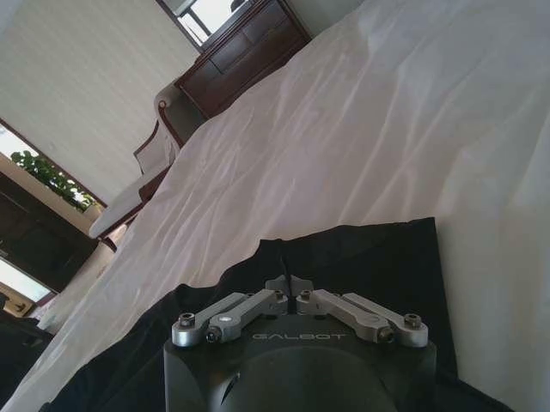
> Work out how far the black cloth located at (362,258) is from the camera's viewpoint. I need it in centimeters. A rough figure will do. Use a full sentence.
The estimated depth of the black cloth located at (362,258) from the camera is 32 cm.
> The spot at (233,278) to the black cloth located at (362,258), how far in centimeters? A rough figure will do. Use a full sentence.
A straight line from the spot at (233,278) to the black cloth located at (362,258) would be 17 cm long.
> Checking: how far is the spot at (388,281) from my camera right now in centimeters? A rough figure will do. Use a full sentence.
The camera sees the spot at (388,281) at a depth of 28 cm.
> Figure out the depth difference between the spot at (54,196) and the closer spot at (251,111)
I need it in centimeters. A rough figure will do. Use a full sentence.
Subtracting the depth of the spot at (251,111) from that of the spot at (54,196) gives 370 cm.
> What is the depth value of the spot at (233,278) in centimeters? A rough figure will do. Use a full sentence.
The distance from the camera to the spot at (233,278) comes out to 41 cm.
